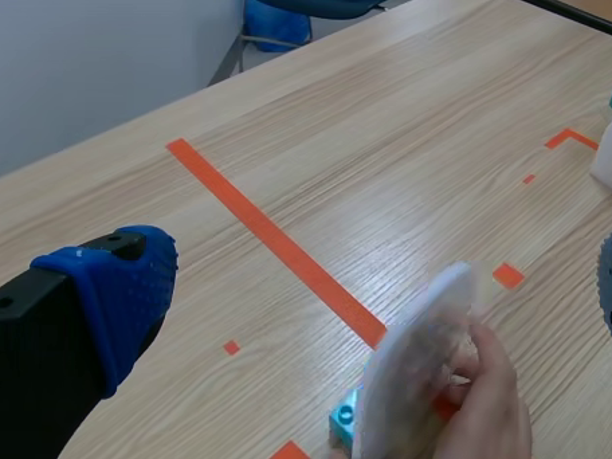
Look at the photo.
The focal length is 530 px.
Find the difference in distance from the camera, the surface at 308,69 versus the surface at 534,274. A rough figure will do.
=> 22 cm
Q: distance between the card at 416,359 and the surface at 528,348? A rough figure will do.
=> 15 cm
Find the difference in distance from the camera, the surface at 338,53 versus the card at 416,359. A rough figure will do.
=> 39 cm
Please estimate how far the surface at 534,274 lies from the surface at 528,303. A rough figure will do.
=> 3 cm
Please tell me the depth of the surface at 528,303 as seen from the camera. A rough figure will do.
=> 38 cm
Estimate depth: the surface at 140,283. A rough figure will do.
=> 10 cm
